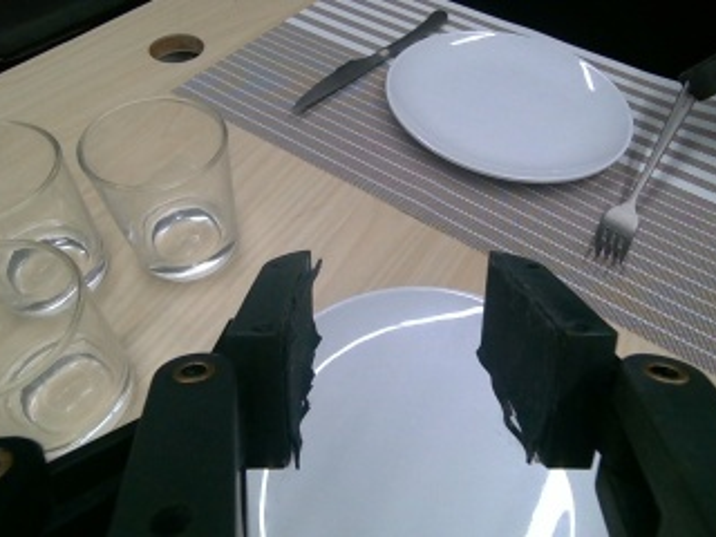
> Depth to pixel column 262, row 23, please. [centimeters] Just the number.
48.0
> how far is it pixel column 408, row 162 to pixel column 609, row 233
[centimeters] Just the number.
15.3
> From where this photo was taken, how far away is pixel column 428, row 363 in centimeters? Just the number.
26.7
